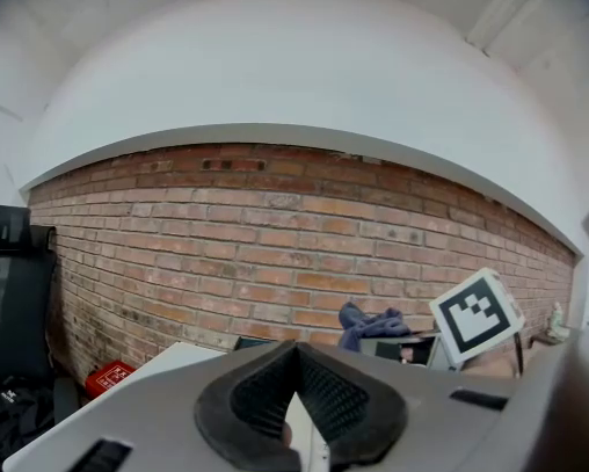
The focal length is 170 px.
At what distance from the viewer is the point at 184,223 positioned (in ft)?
1.78

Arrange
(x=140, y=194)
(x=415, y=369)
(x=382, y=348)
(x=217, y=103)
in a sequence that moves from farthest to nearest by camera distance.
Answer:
(x=140, y=194) → (x=217, y=103) → (x=382, y=348) → (x=415, y=369)

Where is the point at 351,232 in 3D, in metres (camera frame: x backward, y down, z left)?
(-0.530, -0.012, -0.178)

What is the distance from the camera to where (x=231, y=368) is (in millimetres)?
66

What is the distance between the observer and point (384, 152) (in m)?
0.47

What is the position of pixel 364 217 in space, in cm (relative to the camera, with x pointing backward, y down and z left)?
(-53.6, -6.1, -22.2)

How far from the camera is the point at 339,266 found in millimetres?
517

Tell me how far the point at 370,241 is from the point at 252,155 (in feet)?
1.57

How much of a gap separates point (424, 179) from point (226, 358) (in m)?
0.76

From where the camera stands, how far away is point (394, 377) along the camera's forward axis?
5.6cm

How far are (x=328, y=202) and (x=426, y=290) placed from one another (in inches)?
17.86

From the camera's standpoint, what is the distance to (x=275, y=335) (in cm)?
49.0

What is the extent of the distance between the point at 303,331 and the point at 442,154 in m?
0.69

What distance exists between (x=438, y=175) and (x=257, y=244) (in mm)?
671

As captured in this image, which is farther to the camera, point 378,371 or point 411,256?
point 411,256

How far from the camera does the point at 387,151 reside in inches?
18.33

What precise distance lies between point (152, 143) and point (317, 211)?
0.64m

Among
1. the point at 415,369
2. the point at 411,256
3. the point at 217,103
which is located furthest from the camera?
the point at 411,256

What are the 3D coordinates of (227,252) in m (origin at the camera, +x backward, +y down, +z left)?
(-0.528, 0.049, 0.209)

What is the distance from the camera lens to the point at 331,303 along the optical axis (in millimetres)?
503

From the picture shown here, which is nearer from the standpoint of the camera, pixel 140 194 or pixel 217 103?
pixel 217 103

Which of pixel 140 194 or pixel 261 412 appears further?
pixel 140 194

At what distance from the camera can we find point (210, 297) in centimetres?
50.9
